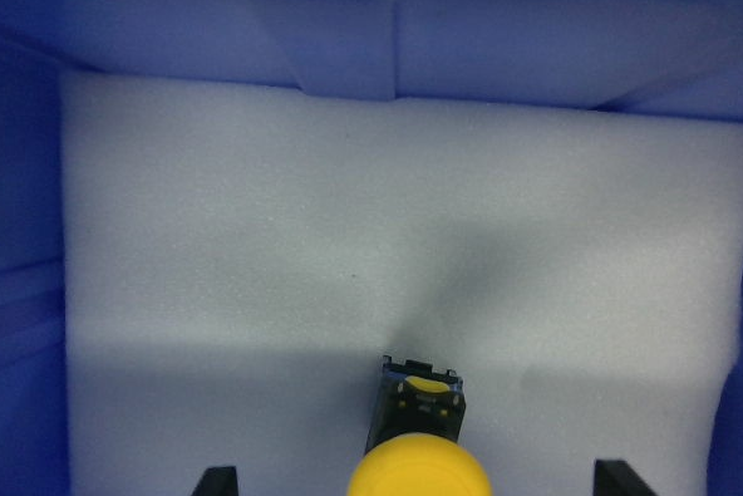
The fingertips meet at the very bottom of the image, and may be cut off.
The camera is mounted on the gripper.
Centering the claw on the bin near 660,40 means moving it 0.051 m to the right and 0.110 m up.
